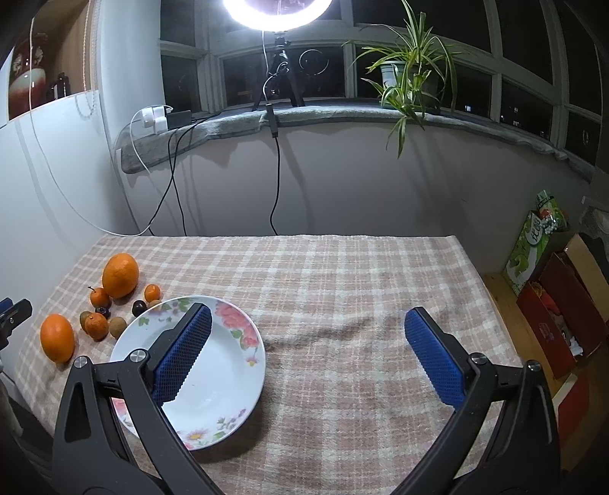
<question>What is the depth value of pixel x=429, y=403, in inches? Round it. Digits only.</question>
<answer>6</answer>
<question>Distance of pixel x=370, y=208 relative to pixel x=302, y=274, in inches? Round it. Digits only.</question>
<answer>11</answer>
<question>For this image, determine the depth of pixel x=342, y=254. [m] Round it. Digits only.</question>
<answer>0.35</answer>
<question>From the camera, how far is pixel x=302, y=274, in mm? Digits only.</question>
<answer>317</answer>
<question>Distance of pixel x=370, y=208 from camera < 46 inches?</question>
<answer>Yes</answer>
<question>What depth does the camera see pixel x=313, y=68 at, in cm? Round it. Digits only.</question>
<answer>97</answer>
